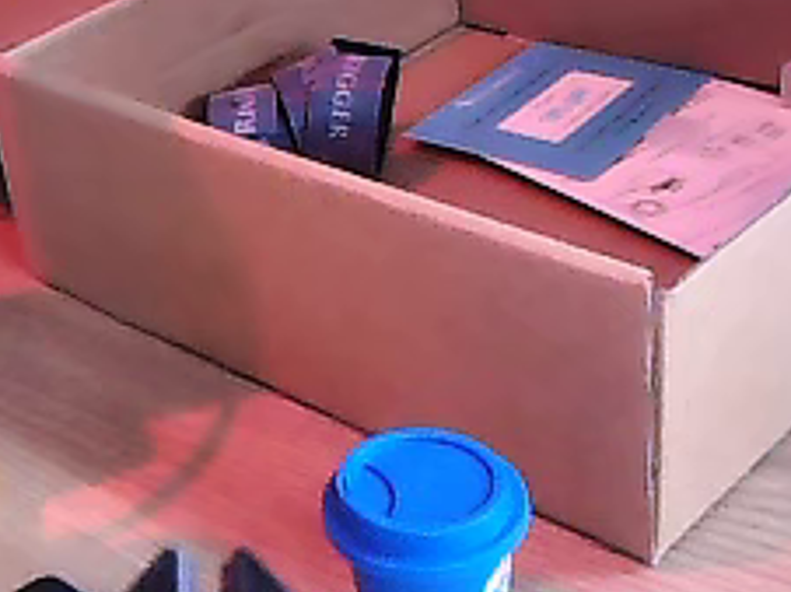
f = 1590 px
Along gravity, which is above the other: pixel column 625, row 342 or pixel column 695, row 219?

Pixel column 625, row 342.

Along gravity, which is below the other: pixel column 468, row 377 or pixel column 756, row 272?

Pixel column 468, row 377.

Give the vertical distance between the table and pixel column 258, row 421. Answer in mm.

0 mm.

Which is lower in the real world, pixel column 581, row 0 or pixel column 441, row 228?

Pixel column 581, row 0.

